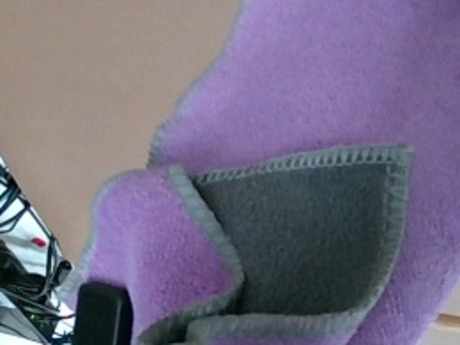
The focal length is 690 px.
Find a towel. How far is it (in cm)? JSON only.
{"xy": [324, 183], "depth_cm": 17.5}
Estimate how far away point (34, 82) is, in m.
0.616
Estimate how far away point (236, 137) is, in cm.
19.8
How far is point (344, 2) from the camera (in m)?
0.210
